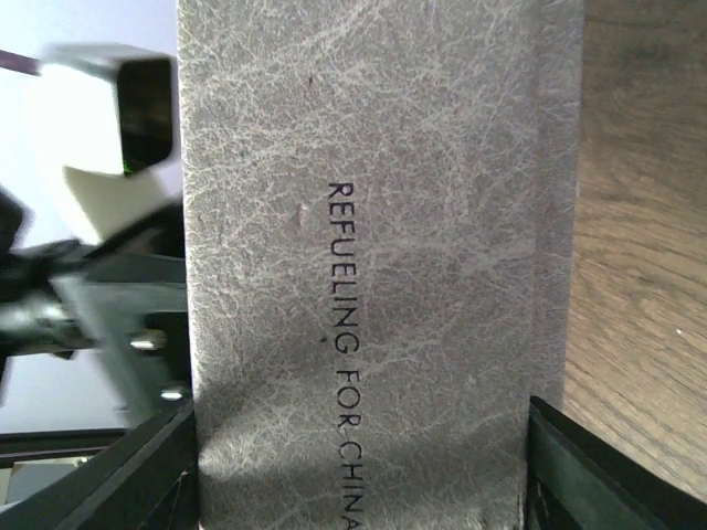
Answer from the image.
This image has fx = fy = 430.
### From the camera's point of view, how much farther is the surface at (x=165, y=246) than the surface at (x=310, y=358)?
107 mm

### From the camera's point of view, how much farther is the surface at (x=29, y=51) than the surface at (x=315, y=31)?
365 mm

### From the camera's point of view, how much farther is the surface at (x=69, y=144) than the surface at (x=354, y=136)?
80 mm

### Would the surface at (x=291, y=242) be more than 30 mm from the camera in this shot?
Yes

### What is the distance between the surface at (x=69, y=144) and the surface at (x=291, y=242), measured point to point?
128 mm

